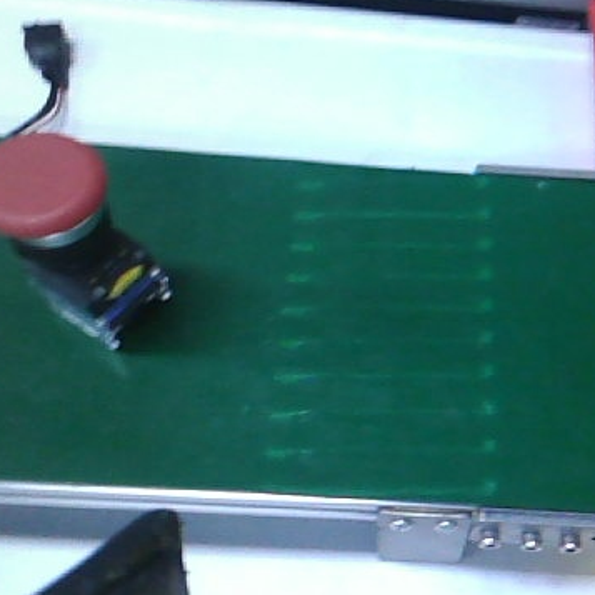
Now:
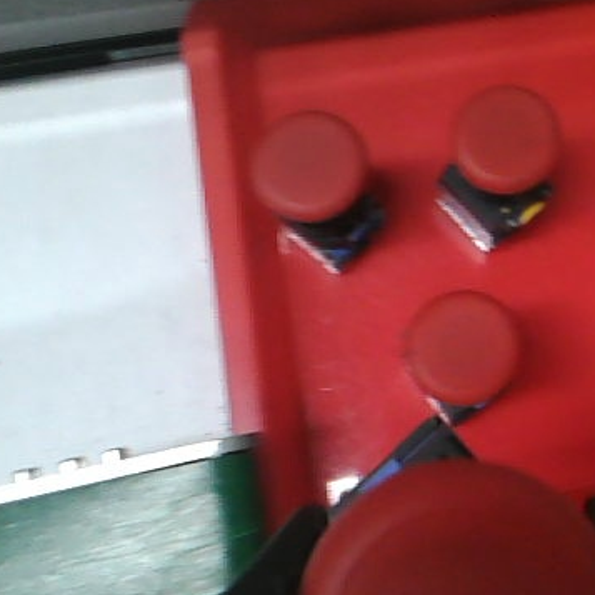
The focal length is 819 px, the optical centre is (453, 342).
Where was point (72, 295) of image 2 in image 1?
[469, 142]
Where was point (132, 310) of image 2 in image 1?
[511, 160]
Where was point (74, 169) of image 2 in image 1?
[483, 73]
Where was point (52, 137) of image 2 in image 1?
[471, 53]
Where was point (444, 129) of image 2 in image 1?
out of view
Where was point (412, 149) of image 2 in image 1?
out of view
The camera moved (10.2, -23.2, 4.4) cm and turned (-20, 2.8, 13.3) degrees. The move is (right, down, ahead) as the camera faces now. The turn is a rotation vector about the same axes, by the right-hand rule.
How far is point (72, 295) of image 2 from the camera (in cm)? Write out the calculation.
Match in image 1: (469, 142)
Lens distortion: small
Corrected for the turn = (469, 142) rotated by (20, -2.8, -13.3) degrees = (337, -195)
Parallax in y = -195 - 295 = -490 px
Pixels from centre = -195 - 342 = -537 px
Depth = (focal length × move down - pixels from centre × move ahead) / parallax = (819 × (-23.2) - (-537) × 4.4) / (-490) = (-19000.8 - (-2362.8)) / (-490) = -16638 / (-490) = 34.0 cm
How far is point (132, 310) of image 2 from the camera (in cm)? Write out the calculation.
Match in image 1: (511, 160)
Lens distortion: small
Corrected for the turn = (511, 160) rotated by (20, -2.8, -13.3) degrees = (390, -183)
Parallax in y = -183 - 310 = -493 px
Pixels from centre = -183 - 342 = -525 px
Depth = (focal length × move down - pixels from centre × move ahead) / parallax = (819 × (-23.2) - (-525) × 4.4) / (-493) = (-19000.8 - (-2310)) / (-493) = -16690.8 / (-493) = 33.9 cm
